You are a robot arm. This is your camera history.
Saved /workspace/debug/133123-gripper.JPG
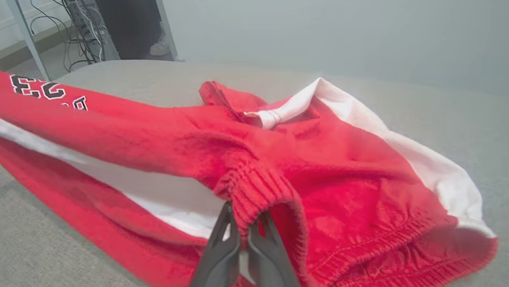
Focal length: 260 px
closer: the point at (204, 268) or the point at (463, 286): point at (204, 268)
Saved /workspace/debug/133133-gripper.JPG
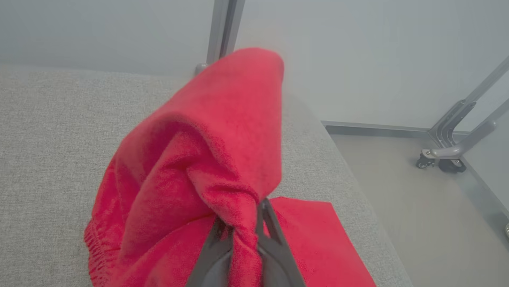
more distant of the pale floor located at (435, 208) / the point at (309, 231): pale floor located at (435, 208)
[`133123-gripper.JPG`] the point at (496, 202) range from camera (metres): 0.185
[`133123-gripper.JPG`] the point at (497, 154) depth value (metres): 0.225
